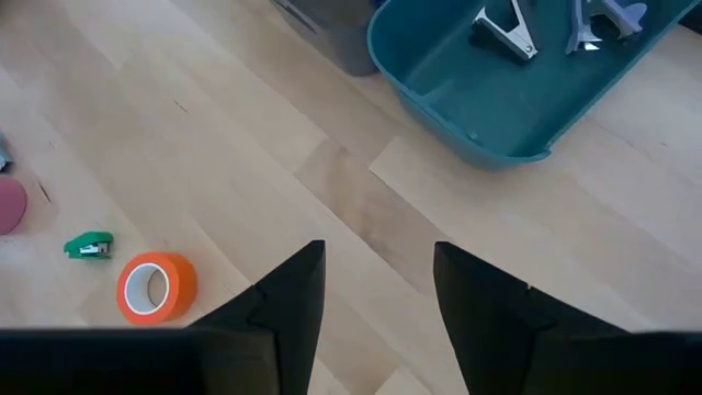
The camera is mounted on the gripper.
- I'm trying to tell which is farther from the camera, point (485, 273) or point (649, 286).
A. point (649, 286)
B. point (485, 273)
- A. point (649, 286)
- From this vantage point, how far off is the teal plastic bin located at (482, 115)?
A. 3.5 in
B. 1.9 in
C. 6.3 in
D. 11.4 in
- D. 11.4 in
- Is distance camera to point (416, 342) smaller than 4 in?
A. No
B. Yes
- A. No
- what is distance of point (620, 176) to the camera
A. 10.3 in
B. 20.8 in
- A. 10.3 in
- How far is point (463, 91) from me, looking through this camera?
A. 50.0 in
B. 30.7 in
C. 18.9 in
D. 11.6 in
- D. 11.6 in
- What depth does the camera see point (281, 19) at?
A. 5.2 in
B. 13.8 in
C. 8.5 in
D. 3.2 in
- B. 13.8 in
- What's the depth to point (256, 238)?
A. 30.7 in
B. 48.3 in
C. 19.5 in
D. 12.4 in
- D. 12.4 in
